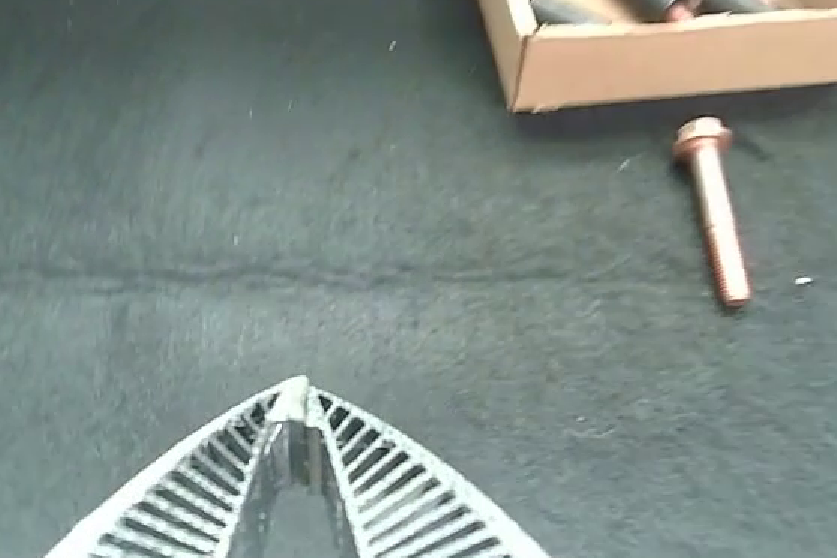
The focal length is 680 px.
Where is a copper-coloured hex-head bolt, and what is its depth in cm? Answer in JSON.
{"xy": [704, 138], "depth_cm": 25.5}
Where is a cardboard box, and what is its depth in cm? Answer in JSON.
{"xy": [554, 66], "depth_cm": 25.2}
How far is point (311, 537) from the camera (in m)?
0.207
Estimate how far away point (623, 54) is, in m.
0.251
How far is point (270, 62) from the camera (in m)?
0.299
